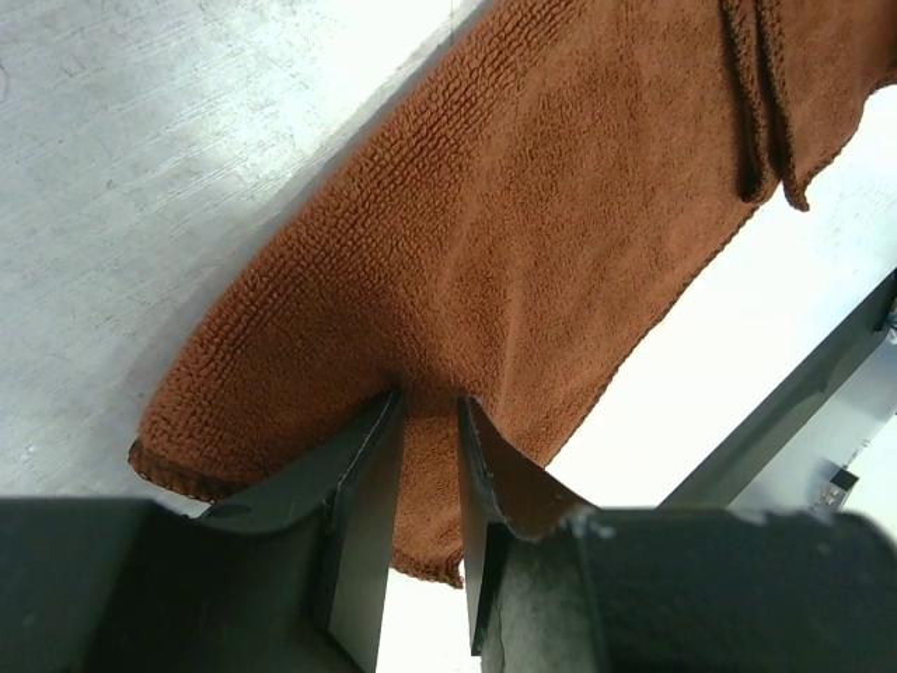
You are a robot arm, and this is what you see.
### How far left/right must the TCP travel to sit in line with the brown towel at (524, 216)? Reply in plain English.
That's 2.5 cm to the right.

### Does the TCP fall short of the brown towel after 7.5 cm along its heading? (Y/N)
N

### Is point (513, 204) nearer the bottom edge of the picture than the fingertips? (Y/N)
N.

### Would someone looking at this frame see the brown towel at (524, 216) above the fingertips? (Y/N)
Y.

